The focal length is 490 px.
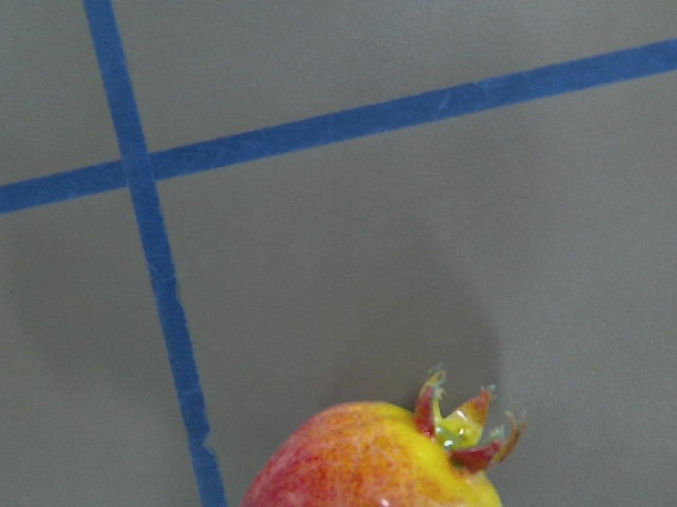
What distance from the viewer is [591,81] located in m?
0.162

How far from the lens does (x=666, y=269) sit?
167 mm

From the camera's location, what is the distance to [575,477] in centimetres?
17.7

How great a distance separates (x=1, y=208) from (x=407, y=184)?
150mm

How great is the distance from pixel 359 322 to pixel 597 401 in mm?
89

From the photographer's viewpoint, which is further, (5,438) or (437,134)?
(5,438)

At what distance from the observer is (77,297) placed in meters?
0.182

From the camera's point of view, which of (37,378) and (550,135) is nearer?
(550,135)

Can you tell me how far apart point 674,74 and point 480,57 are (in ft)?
0.209

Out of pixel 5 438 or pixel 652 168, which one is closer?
pixel 652 168

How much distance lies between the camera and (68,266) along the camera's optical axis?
0.181 meters

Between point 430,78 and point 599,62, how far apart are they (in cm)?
5.6

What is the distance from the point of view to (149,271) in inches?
7.06

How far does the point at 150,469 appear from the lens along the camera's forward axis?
0.188 metres

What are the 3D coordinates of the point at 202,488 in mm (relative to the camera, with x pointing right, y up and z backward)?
(-52, -91, -187)

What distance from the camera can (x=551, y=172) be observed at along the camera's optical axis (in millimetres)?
166

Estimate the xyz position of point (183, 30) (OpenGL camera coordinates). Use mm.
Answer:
(-54, 77, -170)

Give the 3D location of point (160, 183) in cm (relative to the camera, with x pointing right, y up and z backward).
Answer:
(-6.4, 2.5, -17.6)

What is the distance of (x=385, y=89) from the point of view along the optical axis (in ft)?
0.548

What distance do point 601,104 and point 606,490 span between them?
13.8cm

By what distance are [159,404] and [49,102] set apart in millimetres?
118
